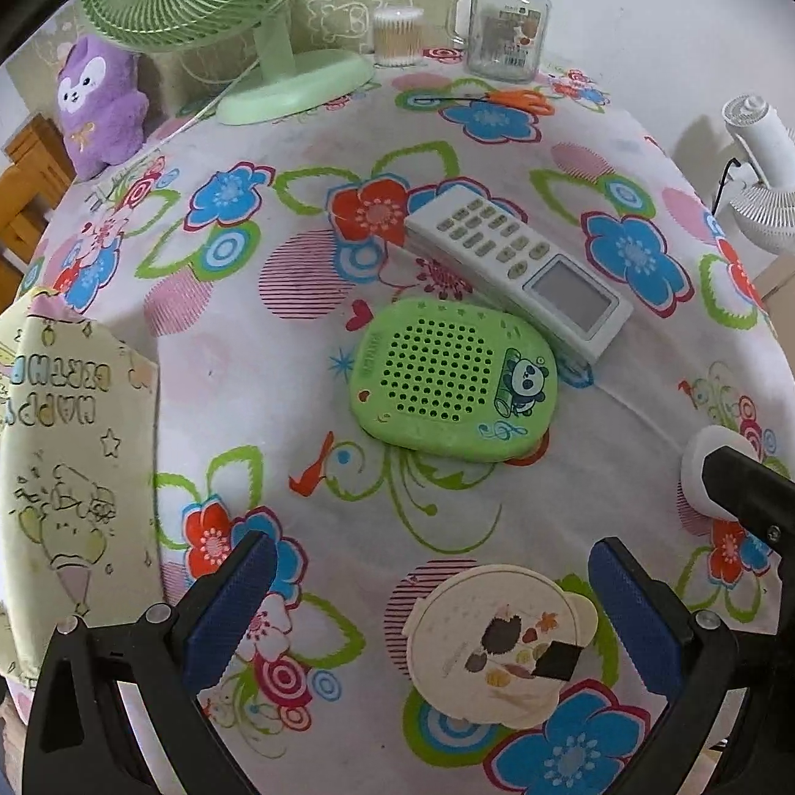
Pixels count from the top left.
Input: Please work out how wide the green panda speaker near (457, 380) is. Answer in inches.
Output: The green panda speaker near (457, 380) is roughly 3.7 in across.
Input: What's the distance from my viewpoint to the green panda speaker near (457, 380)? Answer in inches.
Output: The green panda speaker near (457, 380) has a depth from the camera of 6.4 in.
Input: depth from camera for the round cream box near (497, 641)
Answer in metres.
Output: From the lens, the round cream box near (497, 641) is about 0.134 m away.
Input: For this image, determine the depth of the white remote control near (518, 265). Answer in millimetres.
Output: Along the camera's viewing axis, the white remote control near (518, 265) is 165 mm out.
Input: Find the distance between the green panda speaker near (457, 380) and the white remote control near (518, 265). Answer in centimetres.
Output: The real-world distance between the green panda speaker near (457, 380) and the white remote control near (518, 265) is approximately 6.5 cm.
